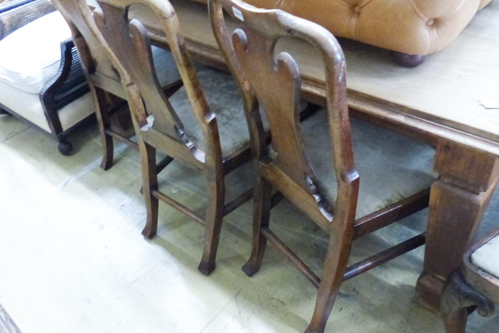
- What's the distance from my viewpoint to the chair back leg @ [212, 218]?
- 188.3cm
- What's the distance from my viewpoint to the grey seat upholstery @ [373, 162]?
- 166.6cm
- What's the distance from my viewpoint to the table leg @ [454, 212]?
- 150.0cm
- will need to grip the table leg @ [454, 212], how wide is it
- 14.3cm
